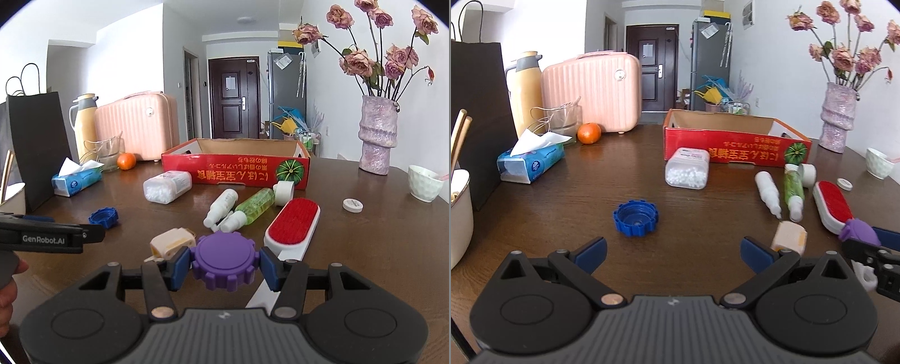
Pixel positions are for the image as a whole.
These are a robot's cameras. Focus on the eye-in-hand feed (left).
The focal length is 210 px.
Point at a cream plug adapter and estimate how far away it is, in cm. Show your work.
Position in the image: (173, 243)
Endpoints: (151, 252), (194, 232)
Span in pixels = √((194 - 151)² + (252 - 232)²) = 47 px
Real span ≈ 5.1 cm
Distance = focal length · real span / span in pixels = 210 · 5.1 / 47 = 22.8 cm
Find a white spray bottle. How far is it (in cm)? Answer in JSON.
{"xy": [222, 207], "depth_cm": 31.4}
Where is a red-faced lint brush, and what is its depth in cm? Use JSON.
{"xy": [292, 227], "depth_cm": 24.8}
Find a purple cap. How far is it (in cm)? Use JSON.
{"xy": [224, 262], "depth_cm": 12.8}
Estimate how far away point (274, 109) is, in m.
2.802
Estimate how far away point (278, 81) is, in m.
2.611
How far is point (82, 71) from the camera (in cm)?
248.4
